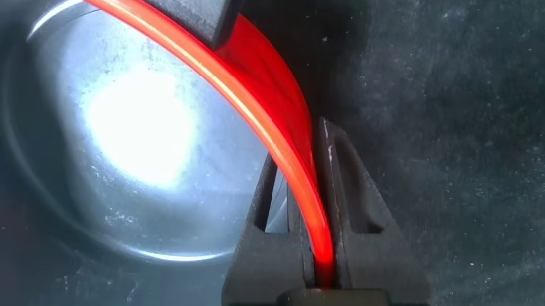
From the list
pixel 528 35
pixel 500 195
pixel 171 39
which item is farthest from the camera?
pixel 500 195

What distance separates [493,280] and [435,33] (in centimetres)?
12.0

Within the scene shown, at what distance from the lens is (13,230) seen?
14.9cm

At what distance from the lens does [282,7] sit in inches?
4.21

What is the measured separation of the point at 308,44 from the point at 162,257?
127 millimetres

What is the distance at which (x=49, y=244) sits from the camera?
0.512 feet

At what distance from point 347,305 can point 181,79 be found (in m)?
0.097

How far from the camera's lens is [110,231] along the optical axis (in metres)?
0.165

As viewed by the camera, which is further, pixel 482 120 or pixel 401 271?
pixel 482 120

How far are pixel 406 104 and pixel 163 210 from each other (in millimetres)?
119

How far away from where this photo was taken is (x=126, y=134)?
14.1 cm

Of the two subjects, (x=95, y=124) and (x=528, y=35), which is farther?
(x=95, y=124)

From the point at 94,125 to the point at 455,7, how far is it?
0.145 meters

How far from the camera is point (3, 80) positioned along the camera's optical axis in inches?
5.25

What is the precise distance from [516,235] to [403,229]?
0.048m

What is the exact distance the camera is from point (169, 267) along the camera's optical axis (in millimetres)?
166

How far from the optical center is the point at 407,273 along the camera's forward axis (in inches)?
2.83

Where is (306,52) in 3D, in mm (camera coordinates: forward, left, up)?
(112, -12, 35)

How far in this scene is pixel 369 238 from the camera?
0.261 feet

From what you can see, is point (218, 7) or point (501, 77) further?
point (501, 77)

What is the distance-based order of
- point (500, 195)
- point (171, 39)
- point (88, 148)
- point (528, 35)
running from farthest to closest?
1. point (88, 148)
2. point (500, 195)
3. point (528, 35)
4. point (171, 39)

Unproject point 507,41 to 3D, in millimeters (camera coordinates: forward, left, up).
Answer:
(102, -78, 37)

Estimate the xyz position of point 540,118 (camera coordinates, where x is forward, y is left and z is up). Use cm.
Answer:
(11.3, -9.8, 1.2)
